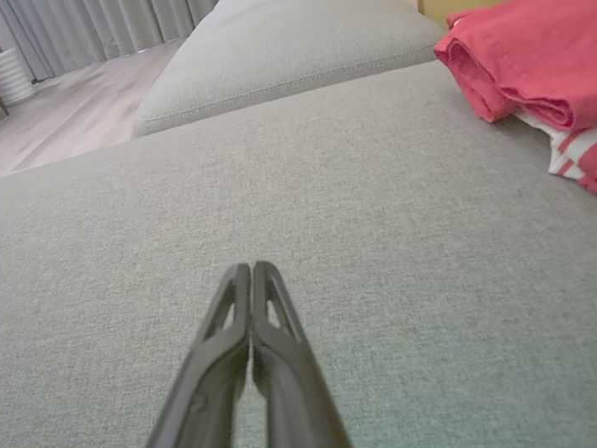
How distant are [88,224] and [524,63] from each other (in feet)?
1.010

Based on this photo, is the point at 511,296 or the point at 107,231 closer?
the point at 511,296

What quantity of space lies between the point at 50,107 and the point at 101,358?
296.4cm

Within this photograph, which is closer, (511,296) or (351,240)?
(511,296)

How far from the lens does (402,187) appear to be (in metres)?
0.255

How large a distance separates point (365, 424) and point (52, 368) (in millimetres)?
157

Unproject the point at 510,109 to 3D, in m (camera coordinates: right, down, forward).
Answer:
(0.131, -0.072, 0.278)

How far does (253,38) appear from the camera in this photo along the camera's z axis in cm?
78.3

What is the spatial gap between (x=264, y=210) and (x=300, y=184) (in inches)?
1.29

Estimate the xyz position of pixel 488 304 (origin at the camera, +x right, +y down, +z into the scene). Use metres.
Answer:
(0.080, 0.034, 0.185)

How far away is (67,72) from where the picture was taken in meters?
3.680

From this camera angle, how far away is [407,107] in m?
0.345

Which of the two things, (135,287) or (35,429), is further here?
(135,287)

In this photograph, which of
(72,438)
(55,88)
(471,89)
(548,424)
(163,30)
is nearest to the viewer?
(548,424)

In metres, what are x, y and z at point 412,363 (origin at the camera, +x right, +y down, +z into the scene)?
(0.045, 0.056, 0.171)

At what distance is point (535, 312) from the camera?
0.179 metres

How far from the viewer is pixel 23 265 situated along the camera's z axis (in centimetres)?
27.0

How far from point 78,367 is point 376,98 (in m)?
0.313

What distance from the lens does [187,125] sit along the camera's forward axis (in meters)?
0.448

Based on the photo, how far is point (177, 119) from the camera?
2.160 ft

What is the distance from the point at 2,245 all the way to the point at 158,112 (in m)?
0.421

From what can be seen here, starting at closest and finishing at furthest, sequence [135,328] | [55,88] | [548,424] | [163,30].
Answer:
[548,424] < [135,328] < [55,88] < [163,30]

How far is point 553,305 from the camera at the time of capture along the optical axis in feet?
0.592
